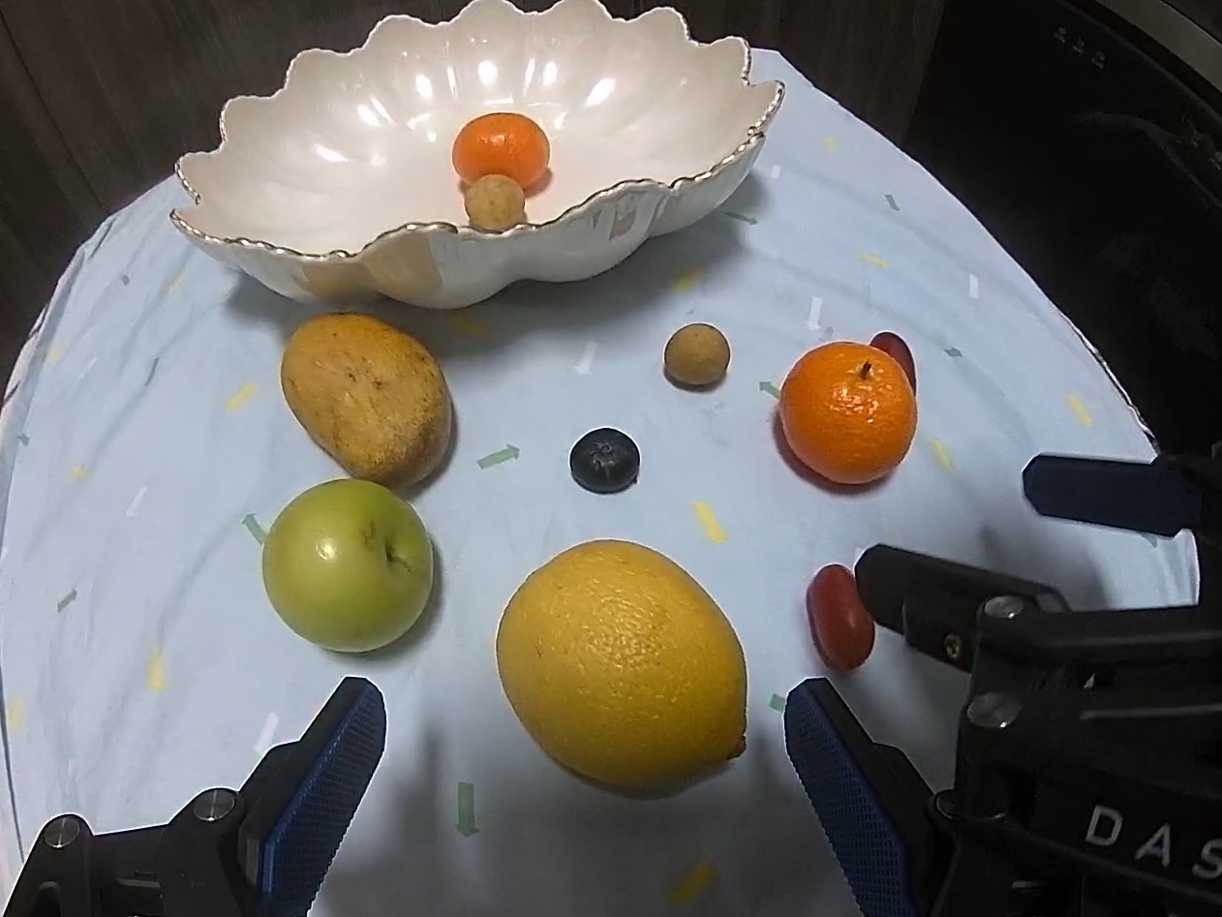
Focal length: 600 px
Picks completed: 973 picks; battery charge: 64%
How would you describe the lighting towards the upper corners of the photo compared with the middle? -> Darker than the middle
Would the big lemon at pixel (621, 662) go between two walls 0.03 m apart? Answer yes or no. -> no
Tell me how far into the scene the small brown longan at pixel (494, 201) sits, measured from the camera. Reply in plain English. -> Maybe 0.221 m.
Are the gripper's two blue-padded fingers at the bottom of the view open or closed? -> They are open, with a wide gap between them.
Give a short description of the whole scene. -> Assorted fruits sit on a pale blue cloth patterned with small coloured marks, with a glossy white scalloped bowl at the back. Black gripper parts with blue pads reach in from the bottom and right edges.
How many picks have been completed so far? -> 973 picks
